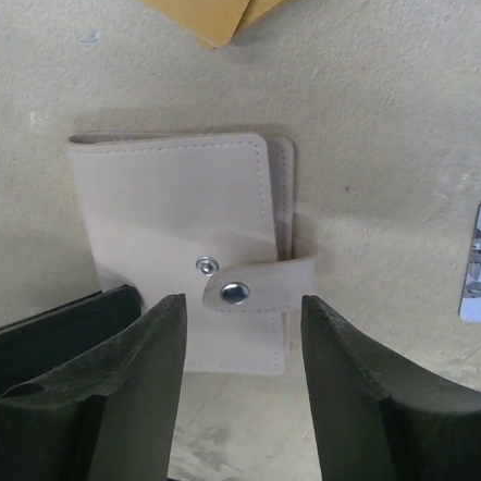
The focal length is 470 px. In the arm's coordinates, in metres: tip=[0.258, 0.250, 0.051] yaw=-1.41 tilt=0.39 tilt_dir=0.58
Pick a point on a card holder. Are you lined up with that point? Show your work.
Card holder: pixel (186, 197)
Where the gripper would land: (256, 262)
Gap right in the image ≈ -0.025 m
Gap up in the image ≈ 0.024 m
Image right, in the arm's axes = (cos(yaw), sin(yaw)) = (cos(-1.41), sin(-1.41)) = (0.160, -0.987)
Image up, in the arm's axes = (-sin(yaw), cos(yaw)) = (0.987, 0.160)
Move = gap right × image right + gap up × image up = -0.025 × (0.160, -0.987) + 0.024 × (0.987, 0.160) = (0.020, 0.029) m
Goal = tip + move = (0.258, 0.250) + (0.020, 0.029) = (0.278, 0.279) m
Distance to move = √(0.020² + 0.029²) = 0.035 m
Lined up (within 0.02 m)? 0.035 ≥ 0.02, so no
